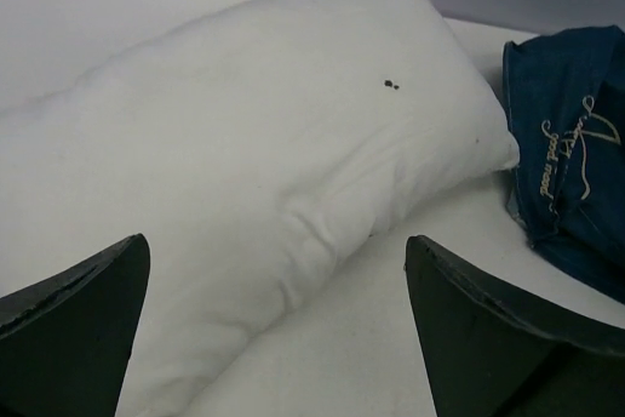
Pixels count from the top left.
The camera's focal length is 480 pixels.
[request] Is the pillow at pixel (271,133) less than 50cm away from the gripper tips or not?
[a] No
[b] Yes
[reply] b
